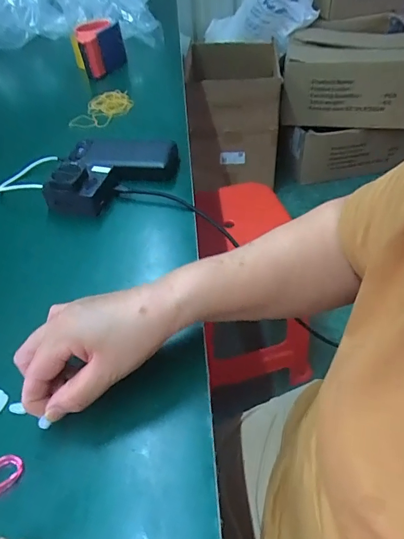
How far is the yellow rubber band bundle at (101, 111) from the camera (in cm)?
73.3
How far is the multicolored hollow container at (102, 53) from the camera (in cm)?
85.2
